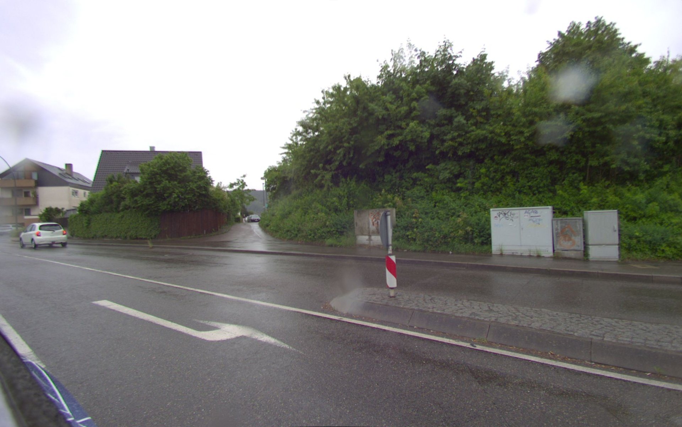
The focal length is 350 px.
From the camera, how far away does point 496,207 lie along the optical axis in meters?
13.7

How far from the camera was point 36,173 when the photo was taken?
181 ft

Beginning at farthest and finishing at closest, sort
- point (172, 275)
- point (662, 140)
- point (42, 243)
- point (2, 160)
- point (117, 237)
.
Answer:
point (2, 160) > point (117, 237) > point (42, 243) > point (662, 140) > point (172, 275)

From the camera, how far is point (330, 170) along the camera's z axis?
65.0 ft

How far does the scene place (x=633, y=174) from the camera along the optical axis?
46.6 feet

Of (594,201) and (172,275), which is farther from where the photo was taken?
(594,201)

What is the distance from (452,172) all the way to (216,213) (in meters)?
16.8

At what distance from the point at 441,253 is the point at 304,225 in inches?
308

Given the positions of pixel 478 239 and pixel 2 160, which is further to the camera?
pixel 2 160

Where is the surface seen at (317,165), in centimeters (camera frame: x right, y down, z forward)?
(-103, -259, 2014)

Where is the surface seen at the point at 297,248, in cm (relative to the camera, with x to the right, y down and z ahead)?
(-165, 154, 1528)

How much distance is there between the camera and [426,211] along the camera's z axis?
1437cm

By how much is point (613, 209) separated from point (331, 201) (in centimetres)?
1132

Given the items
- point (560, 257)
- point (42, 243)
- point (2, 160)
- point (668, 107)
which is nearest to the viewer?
point (560, 257)

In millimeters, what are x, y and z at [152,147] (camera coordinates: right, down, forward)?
(-20910, -7147, 40571)

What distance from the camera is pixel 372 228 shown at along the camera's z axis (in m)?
15.3

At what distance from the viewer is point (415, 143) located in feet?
52.5

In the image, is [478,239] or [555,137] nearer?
[478,239]

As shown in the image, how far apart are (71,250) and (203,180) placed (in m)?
8.05

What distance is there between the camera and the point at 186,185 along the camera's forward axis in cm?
2233

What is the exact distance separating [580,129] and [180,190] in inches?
812

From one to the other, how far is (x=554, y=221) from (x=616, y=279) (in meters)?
3.25

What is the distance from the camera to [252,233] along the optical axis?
974 inches
